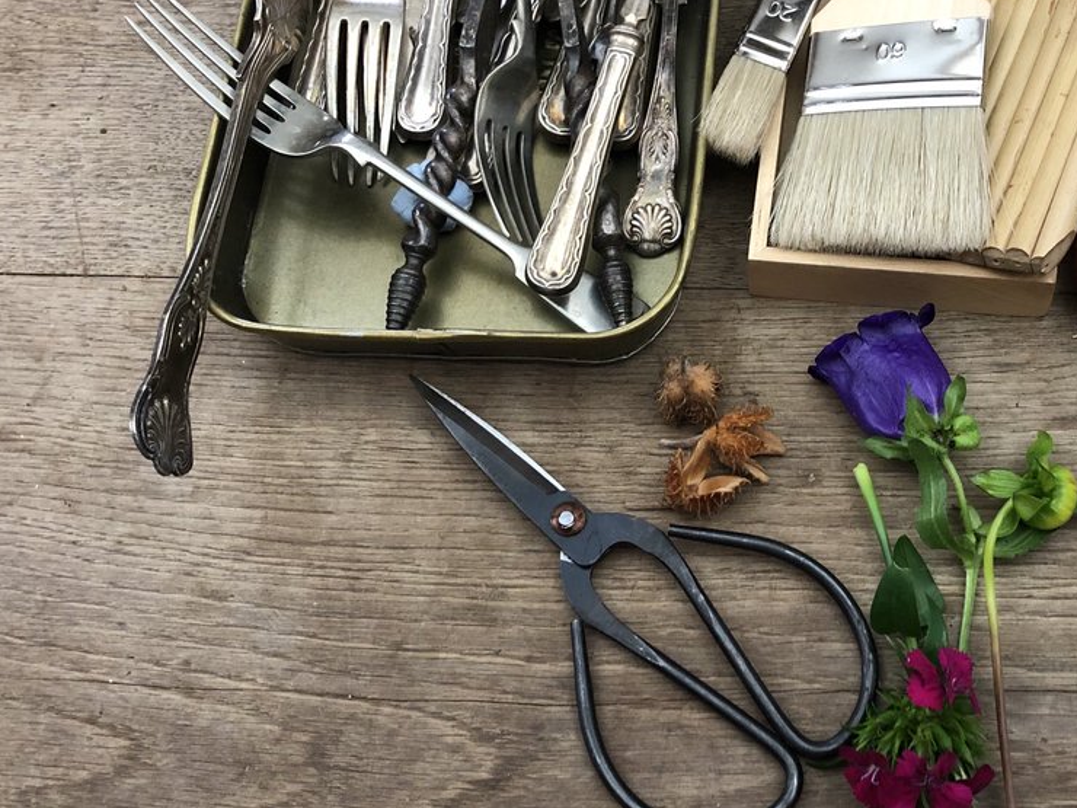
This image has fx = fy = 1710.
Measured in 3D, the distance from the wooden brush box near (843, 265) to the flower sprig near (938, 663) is 14.0 centimetres.
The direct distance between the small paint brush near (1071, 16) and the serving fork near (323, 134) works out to 26.7 centimetres.
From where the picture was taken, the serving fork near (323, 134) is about 60.3 centimetres away.
